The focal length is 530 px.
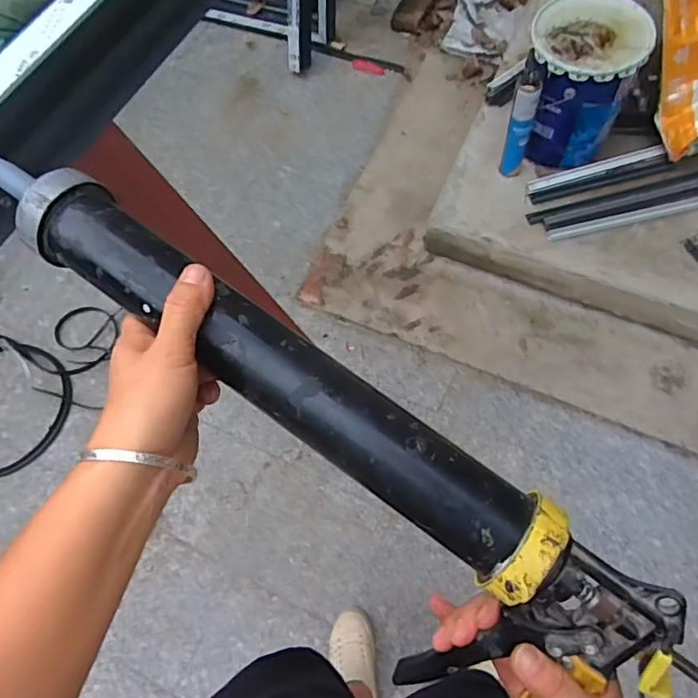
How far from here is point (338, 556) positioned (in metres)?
1.300

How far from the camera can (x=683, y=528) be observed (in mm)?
1303

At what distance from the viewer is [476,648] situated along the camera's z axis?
13.00 inches

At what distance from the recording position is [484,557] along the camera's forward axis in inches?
11.28

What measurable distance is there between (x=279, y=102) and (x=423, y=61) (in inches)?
23.08

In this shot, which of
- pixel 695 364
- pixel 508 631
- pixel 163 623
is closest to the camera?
pixel 508 631

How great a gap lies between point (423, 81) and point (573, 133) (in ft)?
2.493

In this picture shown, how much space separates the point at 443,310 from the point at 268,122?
0.986m

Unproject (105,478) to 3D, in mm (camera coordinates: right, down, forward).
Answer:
(-125, 66, 274)

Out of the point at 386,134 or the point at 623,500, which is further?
the point at 386,134

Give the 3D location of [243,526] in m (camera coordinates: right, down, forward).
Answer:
(-0.272, 0.458, 1.363)

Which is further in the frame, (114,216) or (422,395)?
(422,395)

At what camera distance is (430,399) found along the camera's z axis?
1503 millimetres

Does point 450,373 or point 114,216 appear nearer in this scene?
point 114,216

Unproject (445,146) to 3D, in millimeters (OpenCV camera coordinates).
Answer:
(351, -736, 1942)

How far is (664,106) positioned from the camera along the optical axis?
1.572 meters

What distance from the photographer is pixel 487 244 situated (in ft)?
5.008

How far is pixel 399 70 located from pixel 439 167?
541mm

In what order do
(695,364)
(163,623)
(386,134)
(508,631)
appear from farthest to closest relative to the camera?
(386,134)
(695,364)
(163,623)
(508,631)

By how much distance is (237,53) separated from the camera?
218.6cm

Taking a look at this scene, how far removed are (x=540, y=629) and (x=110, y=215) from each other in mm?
369

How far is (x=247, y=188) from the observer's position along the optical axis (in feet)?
6.156

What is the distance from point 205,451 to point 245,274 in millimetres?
756
